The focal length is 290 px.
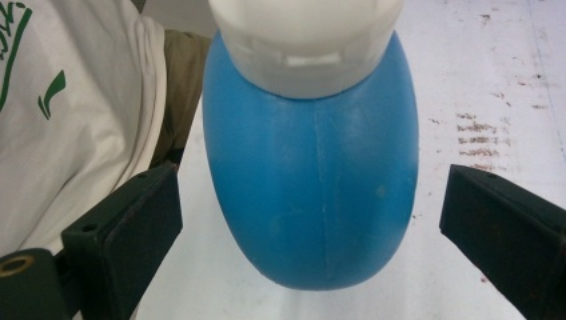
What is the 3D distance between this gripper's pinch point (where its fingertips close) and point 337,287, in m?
0.05

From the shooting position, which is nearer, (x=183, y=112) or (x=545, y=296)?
(x=545, y=296)

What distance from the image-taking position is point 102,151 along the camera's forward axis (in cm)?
32.4

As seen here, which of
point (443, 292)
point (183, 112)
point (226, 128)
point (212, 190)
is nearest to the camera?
point (226, 128)

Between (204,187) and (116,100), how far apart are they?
0.18 m

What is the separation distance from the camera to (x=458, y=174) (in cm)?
8.6

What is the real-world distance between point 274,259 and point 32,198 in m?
0.34

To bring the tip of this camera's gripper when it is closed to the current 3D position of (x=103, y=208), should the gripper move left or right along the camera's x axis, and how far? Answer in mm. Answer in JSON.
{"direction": "left", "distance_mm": 50}

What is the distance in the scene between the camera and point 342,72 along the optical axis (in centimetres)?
4.9

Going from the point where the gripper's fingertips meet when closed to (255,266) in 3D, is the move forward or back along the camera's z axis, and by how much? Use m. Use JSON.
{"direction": "back", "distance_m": 0.041}

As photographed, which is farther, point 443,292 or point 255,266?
point 443,292

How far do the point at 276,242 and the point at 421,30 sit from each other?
0.29 m

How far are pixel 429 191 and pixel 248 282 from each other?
0.15 metres

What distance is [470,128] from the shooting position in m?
0.24

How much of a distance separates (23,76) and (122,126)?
9.4 cm

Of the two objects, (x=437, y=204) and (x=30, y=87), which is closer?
(x=437, y=204)

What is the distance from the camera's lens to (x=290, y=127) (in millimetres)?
56

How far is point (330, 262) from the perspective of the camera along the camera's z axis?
6.4 centimetres

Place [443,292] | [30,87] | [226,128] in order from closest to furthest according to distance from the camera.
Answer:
[226,128], [443,292], [30,87]

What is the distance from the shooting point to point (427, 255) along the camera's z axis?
0.665 ft

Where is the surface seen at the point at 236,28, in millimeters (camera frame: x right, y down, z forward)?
(-7, -20, 45)

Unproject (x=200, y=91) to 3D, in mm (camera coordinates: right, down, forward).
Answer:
(-115, -97, 410)

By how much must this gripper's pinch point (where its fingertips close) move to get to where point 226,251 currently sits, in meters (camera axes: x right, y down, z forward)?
(-0.050, 0.061, 0.102)

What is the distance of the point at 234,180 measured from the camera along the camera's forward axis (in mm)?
62

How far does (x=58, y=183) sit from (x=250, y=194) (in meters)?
0.34

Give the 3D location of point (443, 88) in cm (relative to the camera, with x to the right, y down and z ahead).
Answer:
(14.1, -6.2, 25.3)

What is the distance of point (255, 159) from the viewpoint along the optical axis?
5.9 cm
